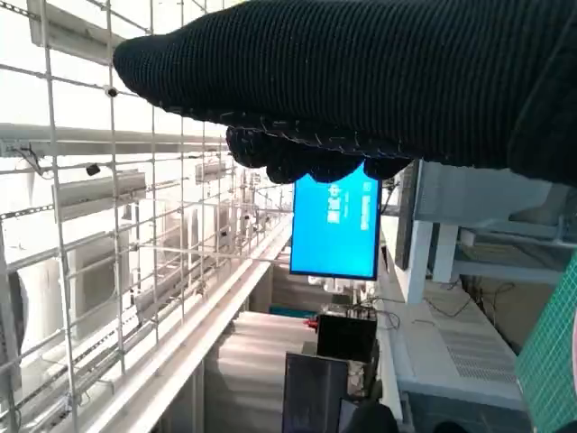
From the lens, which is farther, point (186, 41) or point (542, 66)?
point (186, 41)

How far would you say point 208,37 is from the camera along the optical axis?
6.7 centimetres

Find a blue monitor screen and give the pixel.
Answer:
(335, 226)

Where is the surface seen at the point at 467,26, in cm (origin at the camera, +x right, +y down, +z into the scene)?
(2.6, -2.7, 5.1)

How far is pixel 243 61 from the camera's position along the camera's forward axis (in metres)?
0.064

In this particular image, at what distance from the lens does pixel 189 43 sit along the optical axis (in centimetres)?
6.8

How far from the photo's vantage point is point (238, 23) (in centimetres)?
6.5

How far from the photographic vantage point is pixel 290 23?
60 mm

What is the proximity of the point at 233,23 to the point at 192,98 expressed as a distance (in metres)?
0.016

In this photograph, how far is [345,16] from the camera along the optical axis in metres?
0.058

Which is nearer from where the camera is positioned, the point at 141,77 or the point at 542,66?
the point at 542,66

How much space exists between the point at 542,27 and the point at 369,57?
0.022 metres

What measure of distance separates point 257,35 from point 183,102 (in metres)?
0.020

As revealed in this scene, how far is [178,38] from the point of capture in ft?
0.231

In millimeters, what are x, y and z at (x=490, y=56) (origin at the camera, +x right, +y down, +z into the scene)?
(28, -22, 50)

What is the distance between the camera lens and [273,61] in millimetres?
62

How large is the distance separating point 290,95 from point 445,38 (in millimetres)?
25
